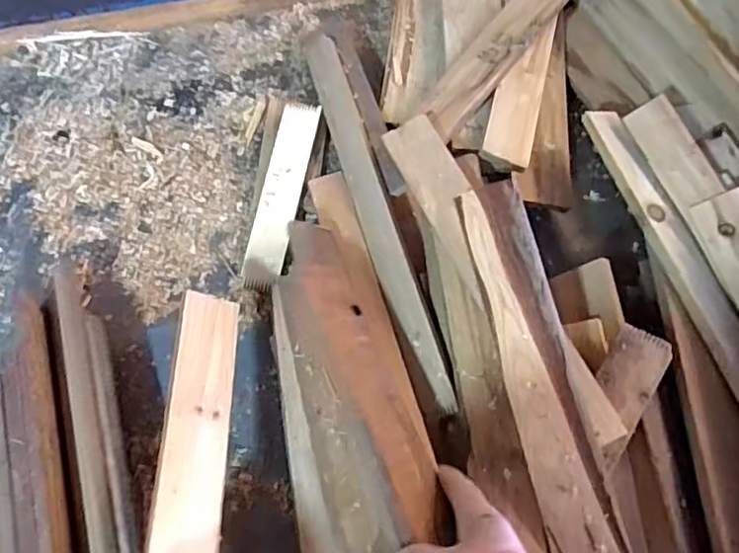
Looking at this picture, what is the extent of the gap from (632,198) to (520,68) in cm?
21.2

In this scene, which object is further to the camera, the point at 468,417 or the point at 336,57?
the point at 336,57

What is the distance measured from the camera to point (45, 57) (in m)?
0.805

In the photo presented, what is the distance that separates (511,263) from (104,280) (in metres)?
0.460

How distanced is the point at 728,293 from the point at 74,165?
2.453ft

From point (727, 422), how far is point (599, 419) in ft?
0.369

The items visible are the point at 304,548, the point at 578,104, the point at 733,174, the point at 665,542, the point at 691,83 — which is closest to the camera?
the point at 665,542

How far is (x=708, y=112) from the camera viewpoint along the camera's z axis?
0.717 meters

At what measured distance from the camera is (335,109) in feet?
2.464

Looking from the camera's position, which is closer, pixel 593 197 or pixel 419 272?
pixel 419 272

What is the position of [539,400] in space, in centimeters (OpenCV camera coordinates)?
(14.9, 10.8, 52.9)

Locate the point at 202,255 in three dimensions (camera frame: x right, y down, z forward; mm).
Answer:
(-199, -25, 720)

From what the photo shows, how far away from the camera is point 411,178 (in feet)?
2.143

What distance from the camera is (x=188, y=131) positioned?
2.558 ft

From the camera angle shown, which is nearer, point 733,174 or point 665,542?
point 665,542

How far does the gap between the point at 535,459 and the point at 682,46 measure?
21.12 inches

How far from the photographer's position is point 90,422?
1.953 ft

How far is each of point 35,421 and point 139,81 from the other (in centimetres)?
45.6

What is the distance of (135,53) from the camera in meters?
0.819

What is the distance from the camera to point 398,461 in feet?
1.658

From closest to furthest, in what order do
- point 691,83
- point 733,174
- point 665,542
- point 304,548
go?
point 665,542 → point 304,548 → point 733,174 → point 691,83

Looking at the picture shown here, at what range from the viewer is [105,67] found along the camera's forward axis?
0.807m

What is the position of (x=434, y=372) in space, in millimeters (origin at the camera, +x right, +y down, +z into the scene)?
(65, 97, 611)
